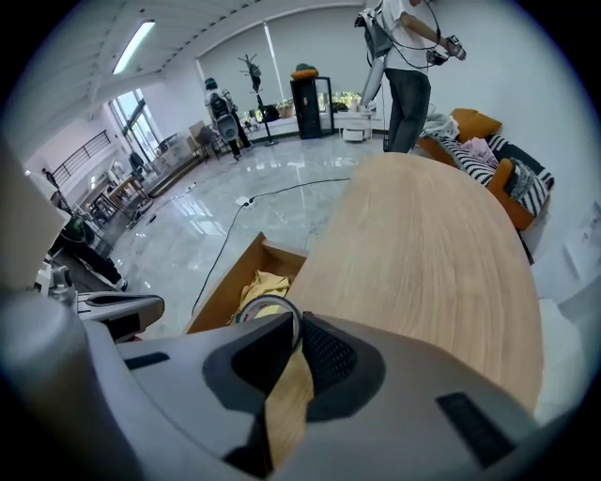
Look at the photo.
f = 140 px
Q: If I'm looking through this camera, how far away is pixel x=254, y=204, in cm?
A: I'd say 111.6 cm.
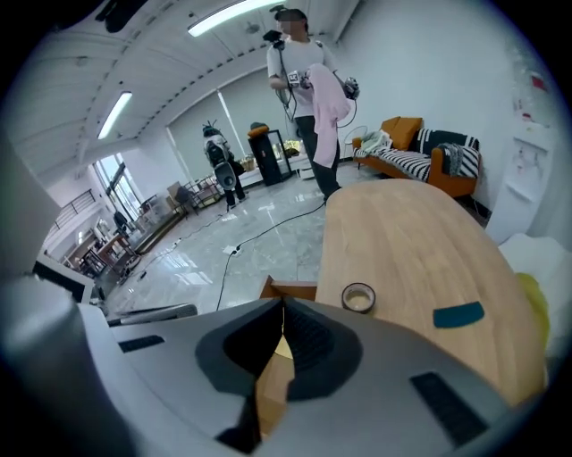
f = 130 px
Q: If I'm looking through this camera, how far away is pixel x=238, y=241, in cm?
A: I'd say 135.7 cm.
